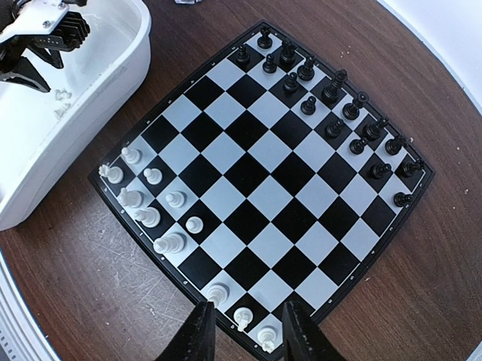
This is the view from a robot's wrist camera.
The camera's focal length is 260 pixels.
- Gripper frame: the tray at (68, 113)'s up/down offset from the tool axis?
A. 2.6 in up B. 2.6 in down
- A. 2.6 in up
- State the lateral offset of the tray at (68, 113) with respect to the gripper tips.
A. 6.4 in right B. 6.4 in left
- B. 6.4 in left
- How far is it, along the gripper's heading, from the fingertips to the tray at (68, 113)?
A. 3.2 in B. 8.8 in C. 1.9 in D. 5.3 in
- D. 5.3 in
